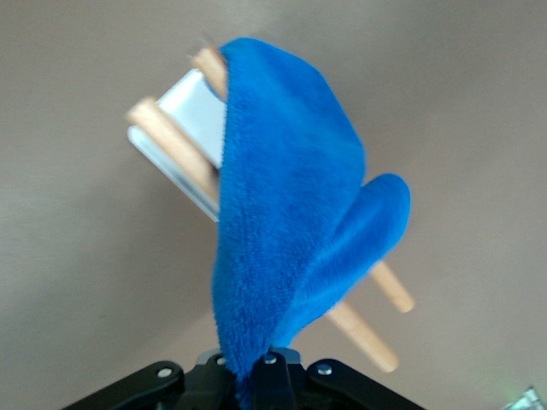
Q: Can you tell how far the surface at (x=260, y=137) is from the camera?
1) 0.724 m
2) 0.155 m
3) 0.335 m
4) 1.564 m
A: 2
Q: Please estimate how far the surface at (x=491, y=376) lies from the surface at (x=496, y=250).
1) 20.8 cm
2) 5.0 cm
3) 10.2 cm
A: 1
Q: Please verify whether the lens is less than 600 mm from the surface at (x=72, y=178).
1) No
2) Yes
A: 2
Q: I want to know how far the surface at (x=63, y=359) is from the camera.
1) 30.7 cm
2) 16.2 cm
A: 1
